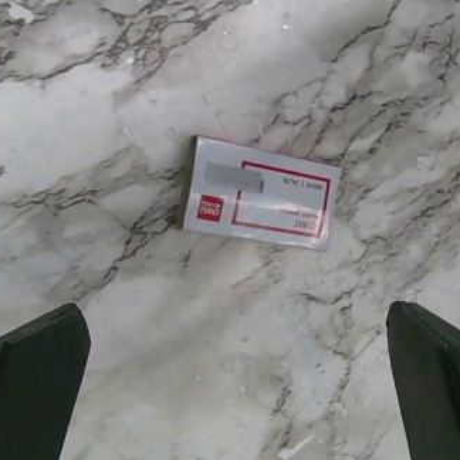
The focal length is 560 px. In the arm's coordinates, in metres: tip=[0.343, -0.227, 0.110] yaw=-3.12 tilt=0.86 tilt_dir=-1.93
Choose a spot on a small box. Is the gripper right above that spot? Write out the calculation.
Small box: pixel (247, 192)
Spot straight below the gripper: (157, 271)
Offset right in the picture ≈ 0.036 m
Offset up in the picture ≈ 0.032 m
Picture right, in the arm's axes = (cos(yaw), sin(yaw)) = (cos(-3.12), sin(-3.12)) = (-1.000, -0.022)
Picture up, in the arm's axes = (-sin(yaw), cos(yaw)) = (0.022, -1.000)
Move = offset right * picture right + offset up * picture up = 0.036 * (-1.000, -0.022) + 0.032 * (0.022, -1.000) = (-0.035, -0.033) m
New position = tip + move = (0.343, -0.227) + (-0.035, -0.033) = (0.308, -0.260) m
Length of the move = sqrt((-0.035)^2 + (-0.033)^2) = 0.048 m
Lined up (within 0.02 m)? 0.048 >= 0.02, so no
